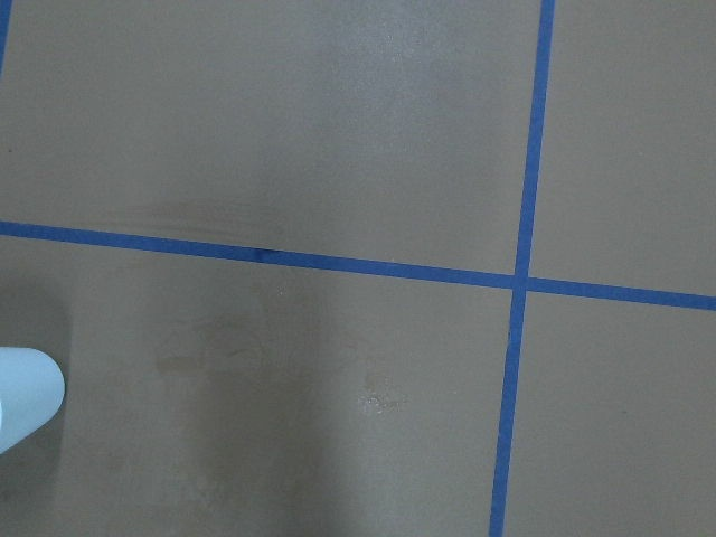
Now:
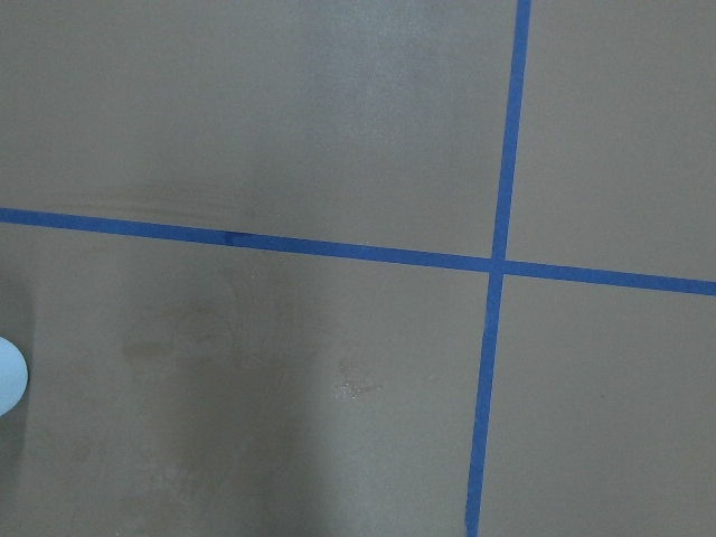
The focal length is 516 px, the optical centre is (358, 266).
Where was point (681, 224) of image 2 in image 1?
[704, 241]
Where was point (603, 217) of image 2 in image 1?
[625, 234]
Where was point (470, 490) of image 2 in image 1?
[494, 503]
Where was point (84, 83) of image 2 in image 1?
[119, 106]
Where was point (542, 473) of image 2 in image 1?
[565, 487]
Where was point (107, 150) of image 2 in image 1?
[142, 170]
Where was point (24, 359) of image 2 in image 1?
[60, 372]
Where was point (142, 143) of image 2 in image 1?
[175, 164]
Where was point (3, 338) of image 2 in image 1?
[41, 351]
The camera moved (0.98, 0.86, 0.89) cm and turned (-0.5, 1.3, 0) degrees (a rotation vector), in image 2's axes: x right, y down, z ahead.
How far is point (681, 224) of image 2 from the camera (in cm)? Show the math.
Same point in image 1: (704, 241)
Lens distortion: small
Without the rotation = (704, 241) rotated by (0.5, -1.3, 0) degrees = (687, 237)
Shift in y = 237 - 224 = 13 px
Pixels from centre = 237 - 266 = -29 px
Depth = (focal length * move down - pixels from centre * move ahead) / shift = (516 * 0.86 - (-29) * 0.89) / 13 = (443.76 - (-25.81)) / 13 = 469.57 / 13 = 36.1 cm
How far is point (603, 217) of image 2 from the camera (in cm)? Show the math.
Same point in image 1: (625, 234)
Lens distortion: small
Without the rotation = (625, 234) rotated by (0.5, -1.3, 0) degrees = (610, 230)
Shift in y = 230 - 217 = 13 px
Pixels from centre = 230 - 266 = -36 px
Depth = (focal length * move down - pixels from centre * move ahead) / shift = (516 * 0.86 - (-36) * 0.89) / 13 = (443.76 - (-32.04)) / 13 = 475.8 / 13 = 36.6 cm
